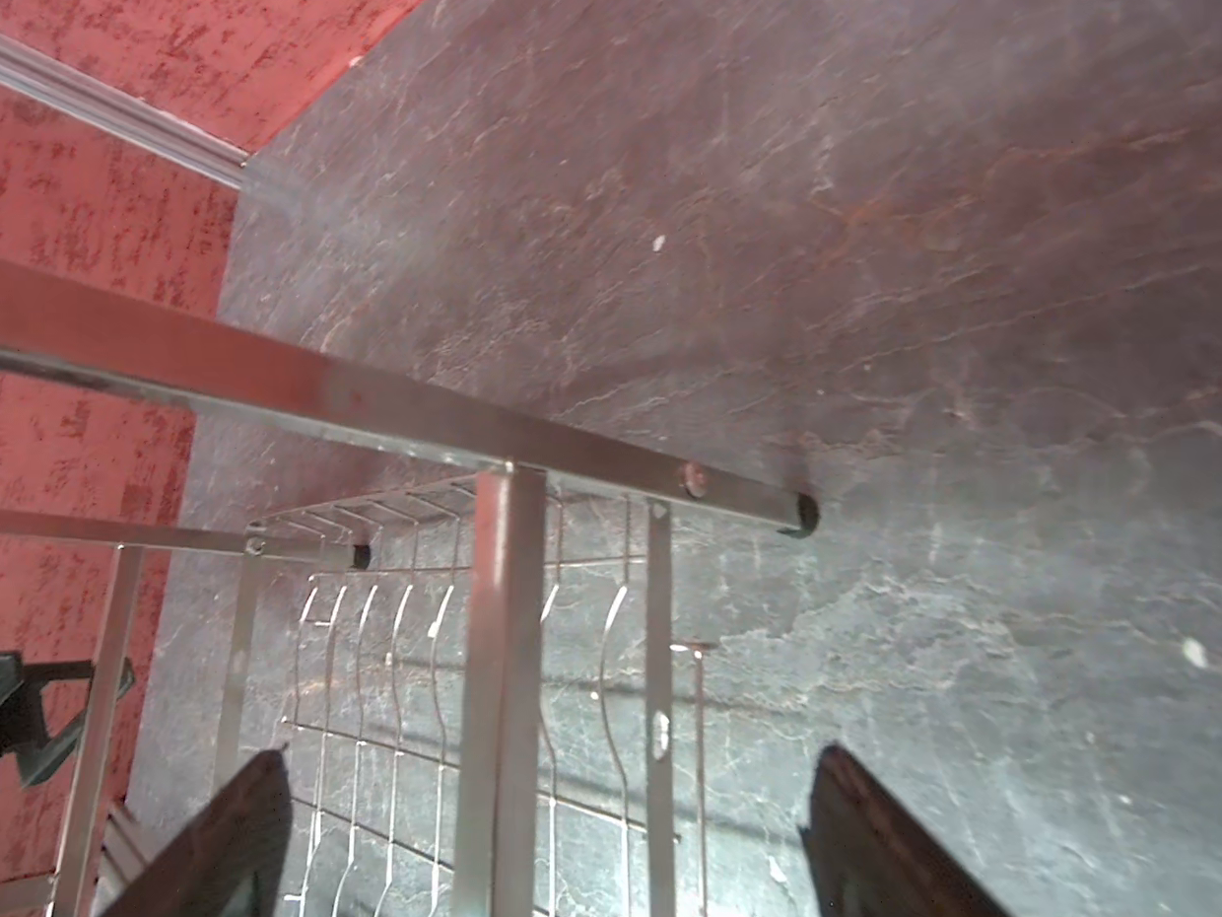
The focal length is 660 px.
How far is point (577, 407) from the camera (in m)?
0.344
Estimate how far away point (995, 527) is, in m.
0.207
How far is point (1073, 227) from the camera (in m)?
0.207
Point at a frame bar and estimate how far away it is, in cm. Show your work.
Pixel: (494, 856)
Edges: (461, 744), (536, 747)
Span in the image = √((536 - 461)² + (747 - 744)²) = 75 px
Physical span ≈ 1.6 cm
Depth = focal length · physical span / span in the image = 660 · 1.6 / 75 = 14.1 cm
